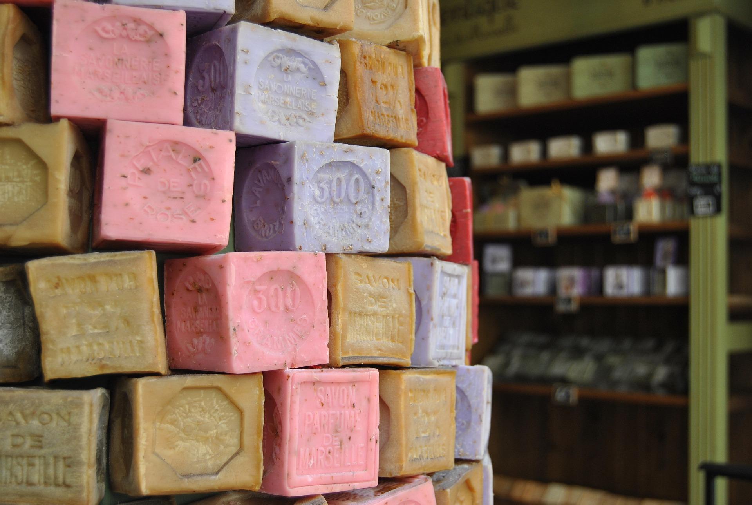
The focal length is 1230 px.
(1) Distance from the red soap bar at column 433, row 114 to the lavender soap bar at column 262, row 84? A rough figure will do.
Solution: 0.14 m
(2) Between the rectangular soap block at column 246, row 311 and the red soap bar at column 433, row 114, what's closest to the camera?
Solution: The rectangular soap block
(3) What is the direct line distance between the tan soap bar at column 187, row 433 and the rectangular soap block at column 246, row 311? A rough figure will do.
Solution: 0.07 m
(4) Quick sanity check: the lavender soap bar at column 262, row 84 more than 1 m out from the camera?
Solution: No
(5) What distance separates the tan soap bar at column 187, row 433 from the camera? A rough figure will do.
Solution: 0.66 m
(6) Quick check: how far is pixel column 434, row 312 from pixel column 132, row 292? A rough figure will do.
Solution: 0.20 m
